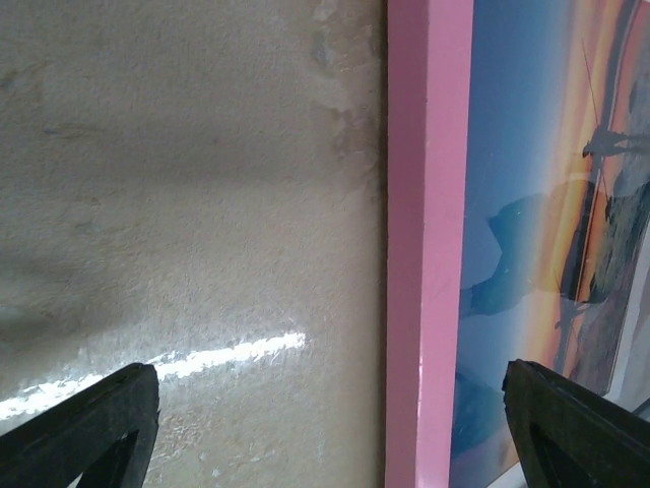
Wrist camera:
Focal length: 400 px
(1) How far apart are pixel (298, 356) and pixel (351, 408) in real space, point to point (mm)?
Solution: approximately 43 millimetres
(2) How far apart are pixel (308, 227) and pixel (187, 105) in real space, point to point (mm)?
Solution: approximately 55 millimetres
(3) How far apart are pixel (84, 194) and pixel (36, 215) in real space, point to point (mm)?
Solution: approximately 12 millimetres
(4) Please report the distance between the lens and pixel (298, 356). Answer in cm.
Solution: approximately 15.1 centimetres
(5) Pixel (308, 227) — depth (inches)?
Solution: approximately 5.5 inches
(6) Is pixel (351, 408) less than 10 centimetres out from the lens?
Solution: no
